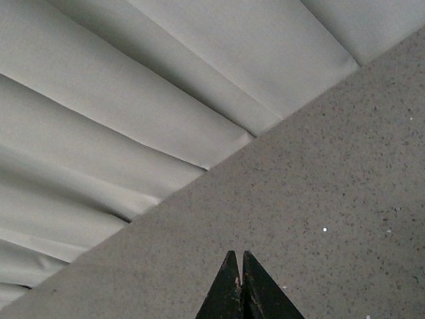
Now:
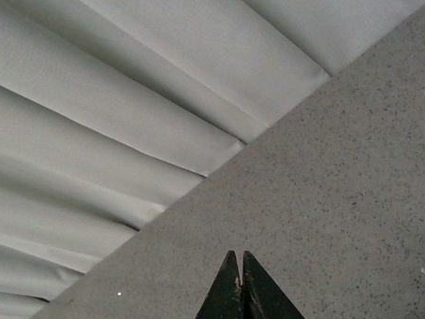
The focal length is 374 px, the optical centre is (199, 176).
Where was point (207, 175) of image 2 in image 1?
[208, 168]
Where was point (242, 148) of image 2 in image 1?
[251, 141]
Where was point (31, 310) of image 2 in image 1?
[12, 296]
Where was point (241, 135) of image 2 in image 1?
[251, 126]
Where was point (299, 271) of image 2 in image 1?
[314, 292]
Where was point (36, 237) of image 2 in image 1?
[15, 226]
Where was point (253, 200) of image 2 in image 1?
[261, 203]
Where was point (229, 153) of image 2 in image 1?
[235, 146]
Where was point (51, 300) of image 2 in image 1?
[32, 287]
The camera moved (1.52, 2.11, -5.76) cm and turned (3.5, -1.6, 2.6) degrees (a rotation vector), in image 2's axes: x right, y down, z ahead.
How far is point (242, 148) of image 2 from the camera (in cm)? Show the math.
Same point in image 1: (251, 141)
Lens distortion: small
Without the rotation = (251, 141) rotated by (-3.5, 1.6, -2.6) degrees = (260, 161)
Parallax in x = 260 - 242 = 18 px
Pixels from centre = 260 - 199 = 61 px
Depth = (focal length * move right - pixels from centre * move ahead) / parallax = (374 * 1.52 - 61 * (-5.76)) / 18 = (568.48 - (-351.36)) / 18 = 919.84 / 18 = 51.1 cm
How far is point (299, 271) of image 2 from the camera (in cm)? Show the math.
Same point in image 1: (314, 292)
Lens distortion: small
Without the rotation = (314, 292) rotated by (-3.5, 1.6, -2.6) degrees = (334, 313)
Parallax in y = 313 - 271 = 42 px
Pixels from centre = 313 - 176 = 137 px
Depth = (focal length * move down - pixels from centre * move ahead) / parallax = (374 * 2.11 - 137 * (-5.76)) / 42 = (789.14 - (-789.12)) / 42 = 1578.26 / 42 = 37.6 cm
